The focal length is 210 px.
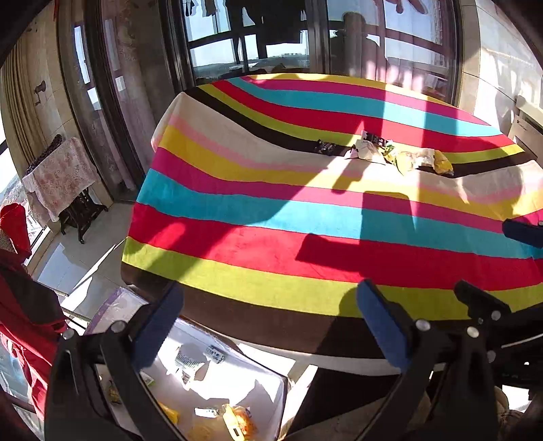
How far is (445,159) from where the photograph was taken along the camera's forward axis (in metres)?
0.348

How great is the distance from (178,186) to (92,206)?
1644 mm

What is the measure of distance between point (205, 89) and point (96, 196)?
1648mm

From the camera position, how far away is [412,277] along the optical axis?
0.213 meters

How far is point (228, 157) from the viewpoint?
404 millimetres

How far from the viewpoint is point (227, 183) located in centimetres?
38.4

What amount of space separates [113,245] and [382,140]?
5.134ft

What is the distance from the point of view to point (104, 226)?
50.65 inches

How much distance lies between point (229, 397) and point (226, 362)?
0.066m

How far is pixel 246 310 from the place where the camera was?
0.214 m

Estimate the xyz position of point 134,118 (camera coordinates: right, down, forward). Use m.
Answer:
(-0.914, -0.706, 1.049)

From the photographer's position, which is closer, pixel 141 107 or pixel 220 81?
pixel 220 81

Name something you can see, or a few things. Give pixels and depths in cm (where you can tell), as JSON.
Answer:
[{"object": "striped cloth", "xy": [257, 251], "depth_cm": 26.9}, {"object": "small side table", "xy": [64, 179]}, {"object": "open white box", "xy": [257, 379], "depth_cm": 26.6}]

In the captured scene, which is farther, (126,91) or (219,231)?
(126,91)

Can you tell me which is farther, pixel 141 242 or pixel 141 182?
pixel 141 182

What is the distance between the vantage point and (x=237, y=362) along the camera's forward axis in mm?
288

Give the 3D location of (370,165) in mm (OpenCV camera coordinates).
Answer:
(213, -125, 399)

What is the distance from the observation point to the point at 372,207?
307 mm
